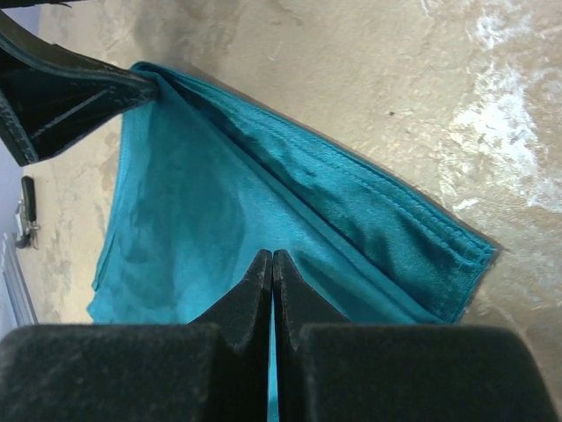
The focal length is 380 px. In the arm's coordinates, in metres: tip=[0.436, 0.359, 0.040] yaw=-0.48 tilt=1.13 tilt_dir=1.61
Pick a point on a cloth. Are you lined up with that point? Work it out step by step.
Cloth: at (237, 185)
Where the gripper would land if lowered straight down: (303, 253)
Error right in the image ≈ -0.044 m
Error up in the image ≈ 0.032 m
Image right, in the arm's axes = (cos(yaw), sin(yaw)) = (cos(-0.48), sin(-0.48)) = (0.887, -0.462)
Image up, in the arm's axes = (-sin(yaw), cos(yaw)) = (0.462, 0.887)
Move = error right · image right + error up · image up = -0.044 · (0.887, -0.462) + 0.032 · (0.462, 0.887) = (-0.024, 0.049) m
Goal = tip + move = (0.436, 0.359) + (-0.024, 0.049) = (0.412, 0.408) m
Distance to move = √((-0.024)² + 0.049²) = 0.055 m
Lined up (within 0.02 m)? 0.055 ≥ 0.02, so no
